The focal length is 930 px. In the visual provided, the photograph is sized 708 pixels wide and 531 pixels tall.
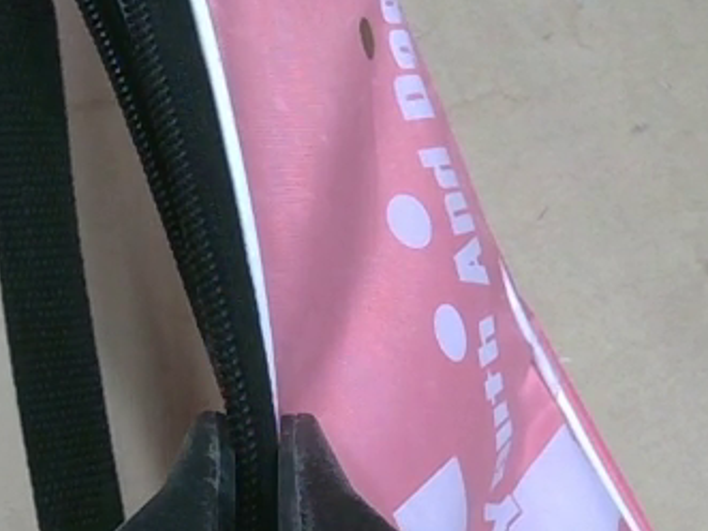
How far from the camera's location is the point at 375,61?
0.192 meters

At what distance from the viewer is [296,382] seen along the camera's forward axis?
0.152 metres

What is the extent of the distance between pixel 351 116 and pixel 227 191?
5.8 centimetres

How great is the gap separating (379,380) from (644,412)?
172mm

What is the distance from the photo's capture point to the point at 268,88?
0.163 meters

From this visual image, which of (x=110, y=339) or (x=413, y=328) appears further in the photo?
(x=110, y=339)

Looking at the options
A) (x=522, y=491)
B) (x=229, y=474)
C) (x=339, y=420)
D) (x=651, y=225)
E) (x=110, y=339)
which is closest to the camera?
(x=229, y=474)

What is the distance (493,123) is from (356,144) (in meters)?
0.153

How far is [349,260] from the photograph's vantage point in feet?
0.559

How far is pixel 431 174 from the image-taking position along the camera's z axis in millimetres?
199

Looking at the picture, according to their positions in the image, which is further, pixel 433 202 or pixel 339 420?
pixel 433 202

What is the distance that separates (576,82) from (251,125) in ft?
0.681

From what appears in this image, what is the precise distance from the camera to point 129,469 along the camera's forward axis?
25.8 cm

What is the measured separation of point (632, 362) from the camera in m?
0.316

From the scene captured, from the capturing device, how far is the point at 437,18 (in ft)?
1.075

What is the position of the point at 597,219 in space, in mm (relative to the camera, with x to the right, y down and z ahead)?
(82, -15, 326)

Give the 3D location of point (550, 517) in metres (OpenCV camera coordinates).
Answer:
(0.048, 0.062, 0.230)

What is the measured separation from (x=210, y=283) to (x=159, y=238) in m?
0.158

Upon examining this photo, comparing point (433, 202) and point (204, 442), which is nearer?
point (204, 442)

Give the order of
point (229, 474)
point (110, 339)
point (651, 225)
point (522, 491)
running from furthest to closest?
point (651, 225), point (110, 339), point (522, 491), point (229, 474)

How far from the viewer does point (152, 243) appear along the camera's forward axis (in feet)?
0.908

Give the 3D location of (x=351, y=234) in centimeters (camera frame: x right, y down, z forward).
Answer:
(-0.1, -0.5, 17.3)

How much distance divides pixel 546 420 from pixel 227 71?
0.130 m
